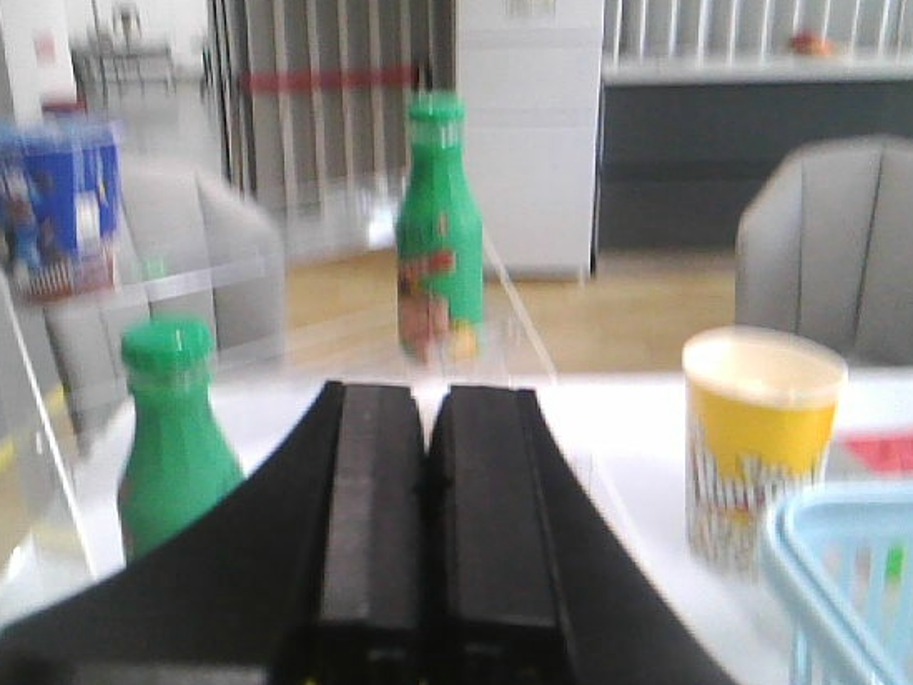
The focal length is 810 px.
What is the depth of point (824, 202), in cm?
167.3
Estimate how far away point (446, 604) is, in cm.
7.2
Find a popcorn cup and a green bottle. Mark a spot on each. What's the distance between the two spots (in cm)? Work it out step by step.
Popcorn cup: pixel (737, 403), depth ≈ 60.7 cm
Green bottle: pixel (438, 226), depth ≈ 56.8 cm
Gap in the image plane ≈ 25.7 cm
Depth gap = 60.7 - 56.8 = 3.9 cm
Straight-line distance = √(gap in the image plane² + depth gap²) = √(25.7² + 3.9²) = 26.0 cm
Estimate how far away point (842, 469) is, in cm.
68.6
